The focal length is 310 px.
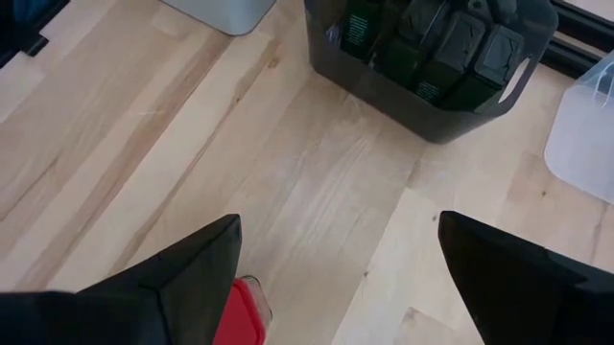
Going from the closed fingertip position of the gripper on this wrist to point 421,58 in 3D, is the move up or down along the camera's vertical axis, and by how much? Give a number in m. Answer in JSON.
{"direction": "up", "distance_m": 0.113}

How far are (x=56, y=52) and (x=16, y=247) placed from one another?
0.202m

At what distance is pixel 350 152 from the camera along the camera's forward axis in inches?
12.16

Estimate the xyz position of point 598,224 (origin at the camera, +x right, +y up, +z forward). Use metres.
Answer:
(0.282, -0.049, 0.299)

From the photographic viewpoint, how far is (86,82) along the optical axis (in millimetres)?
317

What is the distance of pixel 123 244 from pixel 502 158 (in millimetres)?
373

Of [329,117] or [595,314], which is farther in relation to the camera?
[329,117]

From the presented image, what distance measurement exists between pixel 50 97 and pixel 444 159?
40.3 centimetres

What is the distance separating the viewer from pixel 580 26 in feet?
1.125

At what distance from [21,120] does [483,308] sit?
0.406m

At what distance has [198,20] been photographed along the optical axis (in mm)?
344

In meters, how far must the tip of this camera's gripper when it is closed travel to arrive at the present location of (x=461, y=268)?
0.040

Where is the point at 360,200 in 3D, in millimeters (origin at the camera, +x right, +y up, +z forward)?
(49, -25, 296)

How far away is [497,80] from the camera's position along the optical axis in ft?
0.794

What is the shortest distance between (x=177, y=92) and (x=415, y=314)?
1.023ft

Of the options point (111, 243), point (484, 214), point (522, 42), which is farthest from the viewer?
point (484, 214)

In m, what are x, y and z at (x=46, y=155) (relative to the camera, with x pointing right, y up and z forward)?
(-0.250, 0.018, 0.294)

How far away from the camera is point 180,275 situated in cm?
6.6

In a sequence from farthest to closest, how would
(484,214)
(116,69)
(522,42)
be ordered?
(116,69) > (484,214) > (522,42)

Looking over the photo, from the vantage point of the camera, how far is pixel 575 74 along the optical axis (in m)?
0.341

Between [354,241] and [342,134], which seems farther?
[342,134]

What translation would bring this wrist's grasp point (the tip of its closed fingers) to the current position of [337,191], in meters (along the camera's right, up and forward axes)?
(0.017, 0.002, 0.188)

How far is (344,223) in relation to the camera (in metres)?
0.289

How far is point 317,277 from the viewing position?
0.274 metres

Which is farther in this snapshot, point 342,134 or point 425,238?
point 342,134

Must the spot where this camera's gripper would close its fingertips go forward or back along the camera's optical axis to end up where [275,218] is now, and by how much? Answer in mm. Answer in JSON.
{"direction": "forward", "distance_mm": 178}

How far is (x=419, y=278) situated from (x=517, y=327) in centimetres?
22.3
